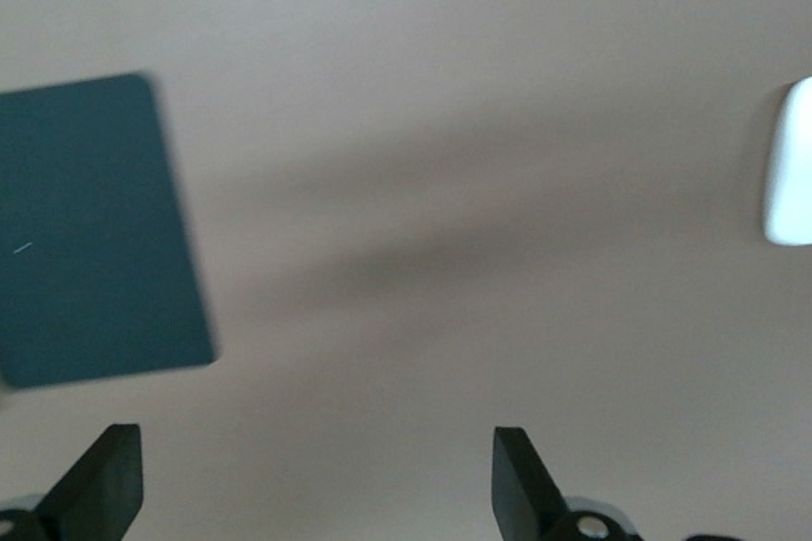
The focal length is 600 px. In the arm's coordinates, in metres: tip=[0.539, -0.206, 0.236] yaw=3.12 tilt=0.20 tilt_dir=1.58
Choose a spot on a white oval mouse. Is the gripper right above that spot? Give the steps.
White oval mouse: at (803, 202)
Where the gripper would land: (337, 205)
Gap right in the image: about 0.313 m
Gap up in the image: about -0.001 m
Image right, in the arm's axes = (cos(yaw), sin(yaw)) = (cos(3.12), sin(3.12)) = (-1.000, 0.022)
Image up, in the arm's axes = (-sin(yaw), cos(yaw)) = (-0.022, -1.000)
Move = gap right * image right + gap up * image up = 0.313 * (-1.000, 0.022) + (-0.001) * (-0.022, -1.000) = (-0.313, 0.008) m
New position = tip + move = (0.539, -0.206) + (-0.313, 0.008) = (0.226, -0.198) m
Distance to move = sqrt((-0.313)^2 + 0.008^2) = 0.313 m
Lined up (within 0.02 m)? 0.313 >= 0.02, so no
